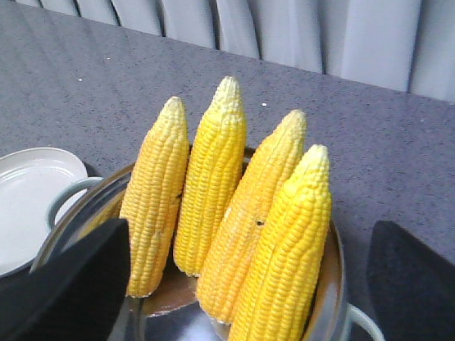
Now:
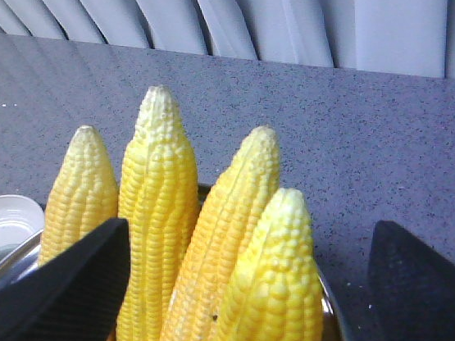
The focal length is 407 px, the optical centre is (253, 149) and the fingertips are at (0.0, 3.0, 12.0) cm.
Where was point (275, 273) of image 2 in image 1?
[309, 189]
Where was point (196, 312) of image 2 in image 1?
[246, 219]
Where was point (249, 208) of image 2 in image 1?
[286, 158]
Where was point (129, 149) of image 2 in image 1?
[207, 115]
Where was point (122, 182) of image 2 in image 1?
[199, 136]
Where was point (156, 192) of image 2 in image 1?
[223, 144]
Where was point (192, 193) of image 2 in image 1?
[242, 149]
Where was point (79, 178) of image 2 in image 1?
[170, 131]
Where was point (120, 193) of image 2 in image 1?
[194, 144]
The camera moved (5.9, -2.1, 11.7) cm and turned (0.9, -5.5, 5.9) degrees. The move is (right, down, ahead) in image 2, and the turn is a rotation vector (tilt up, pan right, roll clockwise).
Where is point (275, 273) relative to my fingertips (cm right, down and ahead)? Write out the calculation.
In image 1: (309, 189)
Lens distortion: small
Without the rotation = (309, 189) rotated by (-0.9, 5.5, -5.9) degrees = (354, 188)
Shift in y = 188 − 273 = -85 px
Pixels from centre = 188 − 149 = 39 px
Depth = (focal length × move down − pixels from centre × move ahead) ÷ shift = (407 × (-2.1) − 39 × 11.7) ÷ (-85) = (-854.7 − 456.3) ÷ (-85) = -1311 ÷ (-85) = 15.4 cm
Right of the camera = (x − centre x) × depth ÷ focal length = (275 − 253) × 15.4 ÷ 407 = 0.8 cm
Down from the camera = (y − centre y) × depth ÷ focal length = (273 − 149) × 15.4 ÷ 407 = 4.7 cm
From the fingertips = (right, down, depth) − fingertips = (0.8, 4.7, 15.4) − (0.0, 3.0, 12.0) = (0.8, 1.7, 3.4) cm
Between the fingers? no
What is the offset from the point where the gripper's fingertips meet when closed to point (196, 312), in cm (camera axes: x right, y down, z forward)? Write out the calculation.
In image 1: (246, 219)
Lens distortion: small
Without the rotation = (246, 219) rotated by (-0.9, 5.5, -5.9) degrees = (293, 224)
Shift in x = 293 − 196 = 97 px
Pixels from centre = 293 − 253 = 40 px
Depth = (focal length × move right − pixels from centre × move ahead) ÷ shift = (407 × 5.9 − 40 × 11.7) ÷ 97 = (2401.3 − 468) ÷ 97 = 1933.3 ÷ 97 = 19.9 cm
Right of the camera = (x − centre x) × depth ÷ focal length = (196 − 253) × 19.9 ÷ 407 = -2.8 cm
Down from the camera = (y − centre y) × depth ÷ focal length = (312 − 149) × 19.9 ÷ 407 = 8.0 cm
From the fingertips = (right, down, depth) − fingertips = (-2.8, 8.0, 19.9) − (0.0, 3.0, 12.0) = (-2.8, 5.0, 7.9) cm
Between the fingers? no
